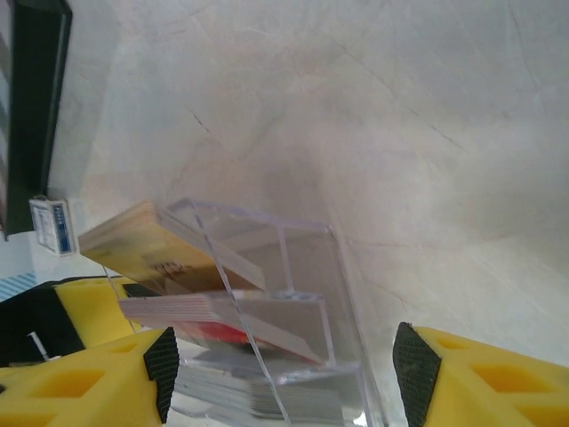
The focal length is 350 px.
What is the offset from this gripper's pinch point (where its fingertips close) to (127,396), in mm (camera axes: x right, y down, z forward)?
(-31, 0, -26)

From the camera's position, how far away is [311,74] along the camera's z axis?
14.7 centimetres

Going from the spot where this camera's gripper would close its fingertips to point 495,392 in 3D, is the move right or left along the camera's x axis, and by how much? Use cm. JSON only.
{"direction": "right", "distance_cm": 3.6}

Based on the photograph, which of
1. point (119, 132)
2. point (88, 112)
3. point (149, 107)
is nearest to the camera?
point (149, 107)

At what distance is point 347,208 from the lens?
5.76 inches

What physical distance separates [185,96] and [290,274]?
0.409 feet

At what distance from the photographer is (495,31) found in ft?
0.332

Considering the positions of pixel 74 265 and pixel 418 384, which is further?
pixel 74 265

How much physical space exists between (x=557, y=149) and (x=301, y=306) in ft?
0.376

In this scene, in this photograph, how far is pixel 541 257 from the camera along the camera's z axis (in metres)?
0.103

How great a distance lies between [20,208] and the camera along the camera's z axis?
1.525 feet

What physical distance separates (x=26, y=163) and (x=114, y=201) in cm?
18.9

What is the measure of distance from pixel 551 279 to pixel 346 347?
86 millimetres

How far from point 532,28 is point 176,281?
15.4cm

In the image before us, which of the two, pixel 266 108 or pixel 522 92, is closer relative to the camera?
pixel 522 92

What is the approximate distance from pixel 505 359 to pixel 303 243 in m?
0.103

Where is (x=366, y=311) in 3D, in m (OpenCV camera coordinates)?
(0.037, 0.041, 0.148)

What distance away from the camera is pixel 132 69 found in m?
0.250

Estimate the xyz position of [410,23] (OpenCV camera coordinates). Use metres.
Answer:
(0.044, -0.065, 0.117)

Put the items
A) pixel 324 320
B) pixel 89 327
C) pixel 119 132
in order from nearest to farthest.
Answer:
pixel 324 320, pixel 89 327, pixel 119 132

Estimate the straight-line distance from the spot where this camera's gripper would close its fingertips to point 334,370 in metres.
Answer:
0.085

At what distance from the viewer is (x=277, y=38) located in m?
0.156

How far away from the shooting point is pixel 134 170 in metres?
0.274

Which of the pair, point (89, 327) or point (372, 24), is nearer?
point (372, 24)

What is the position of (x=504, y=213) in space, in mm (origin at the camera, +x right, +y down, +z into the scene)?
(70, 0, 107)

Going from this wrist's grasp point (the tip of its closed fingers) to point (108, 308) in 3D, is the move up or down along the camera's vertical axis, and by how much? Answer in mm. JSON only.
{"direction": "down", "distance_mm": 20}

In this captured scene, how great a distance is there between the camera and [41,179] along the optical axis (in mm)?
441
